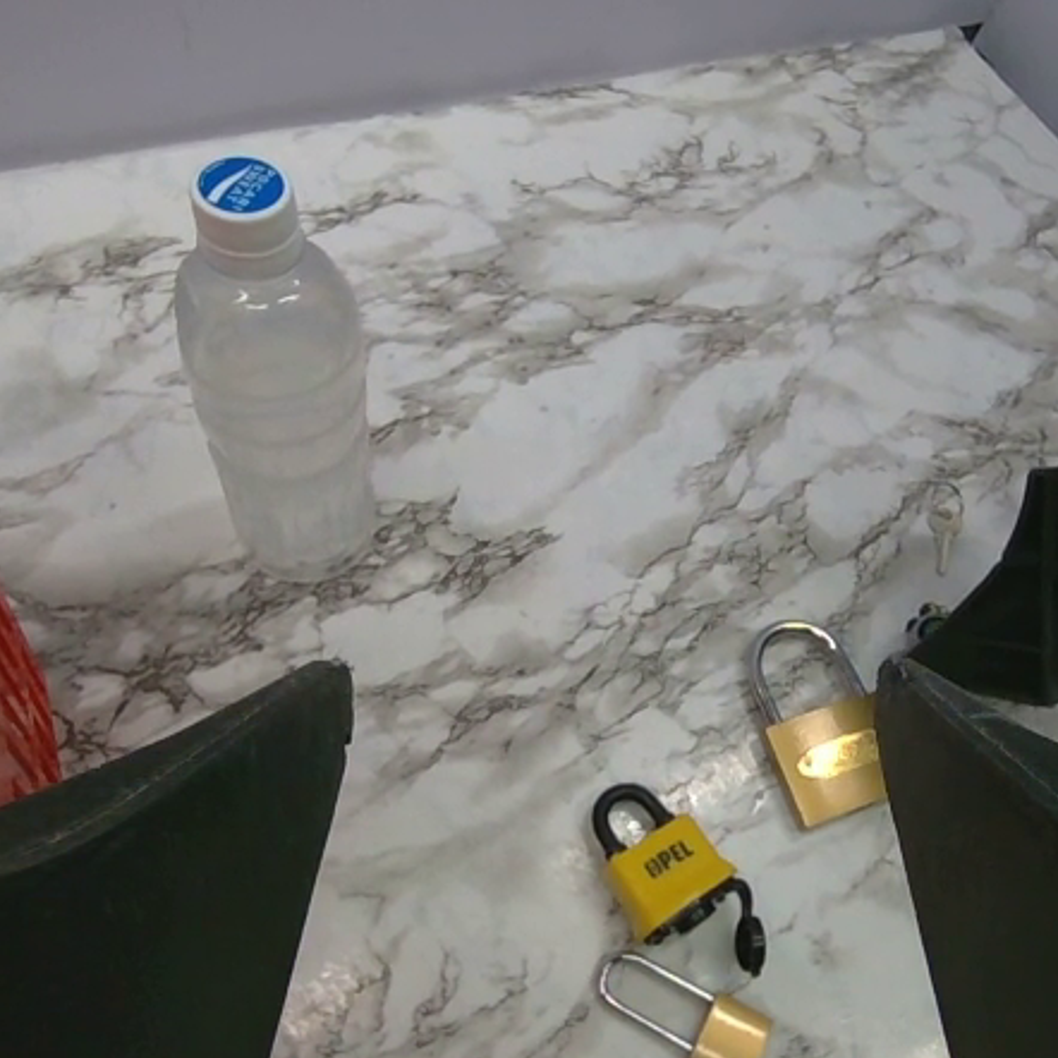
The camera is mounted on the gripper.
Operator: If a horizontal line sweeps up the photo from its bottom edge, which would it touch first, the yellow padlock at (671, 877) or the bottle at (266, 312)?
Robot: the yellow padlock
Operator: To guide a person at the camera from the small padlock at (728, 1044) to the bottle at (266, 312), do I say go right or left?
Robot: left
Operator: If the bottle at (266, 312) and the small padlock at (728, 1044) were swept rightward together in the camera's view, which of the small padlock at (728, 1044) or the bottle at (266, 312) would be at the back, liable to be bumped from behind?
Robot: the bottle
